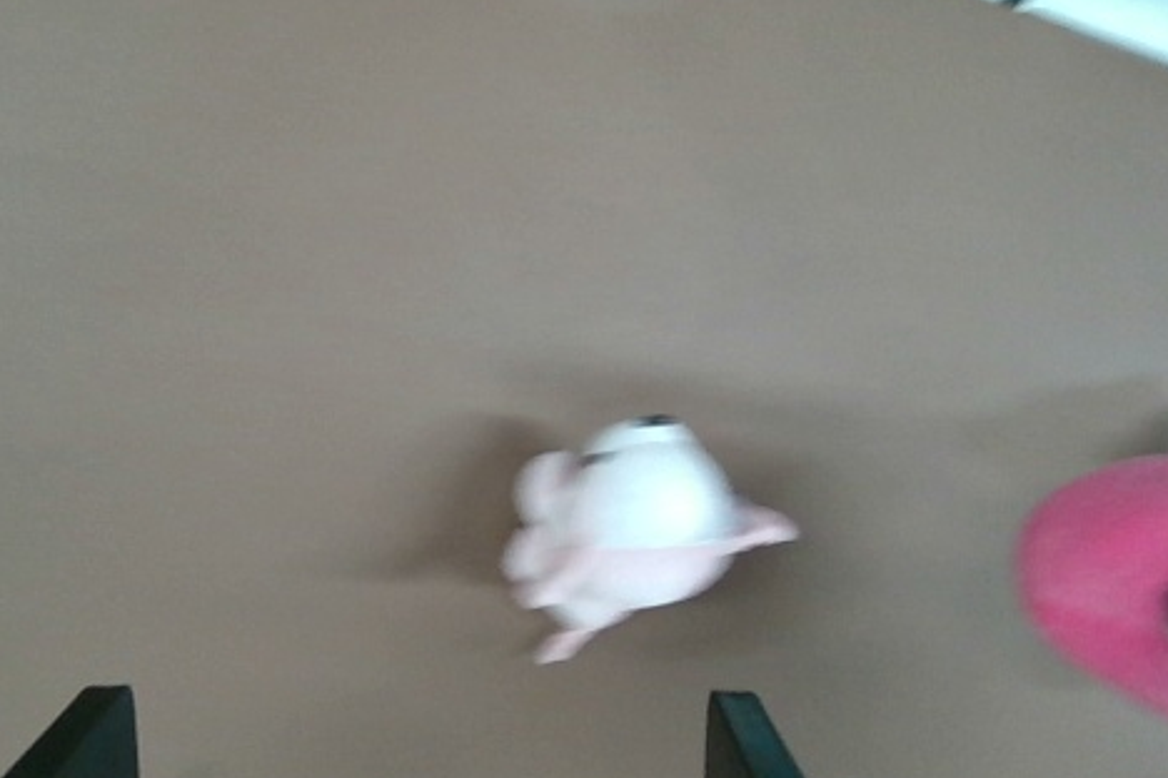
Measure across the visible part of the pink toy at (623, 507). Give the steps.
True size: about 10.3 cm
Endpoints: (591, 444), (671, 602)
Size in the image = sqrt((671 - 591)^2 + (602 - 444)^2) = 177 px
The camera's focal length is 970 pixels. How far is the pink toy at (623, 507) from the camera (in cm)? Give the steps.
Depth = focal length * true size / size in the image = 970 * 10.3 / 177 = 56.4 cm
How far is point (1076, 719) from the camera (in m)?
0.853
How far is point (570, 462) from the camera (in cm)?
68.6
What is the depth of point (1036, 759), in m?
0.843
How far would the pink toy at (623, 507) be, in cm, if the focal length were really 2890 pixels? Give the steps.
Depth = focal length * true size / size in the image = 2890 * 10.3 / 177 = 168.2 cm
